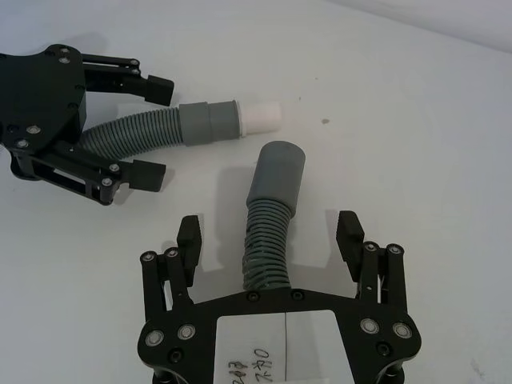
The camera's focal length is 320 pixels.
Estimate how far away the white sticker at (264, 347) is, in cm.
9.8
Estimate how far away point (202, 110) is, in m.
0.180
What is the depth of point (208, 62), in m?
0.239
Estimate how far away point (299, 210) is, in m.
0.176
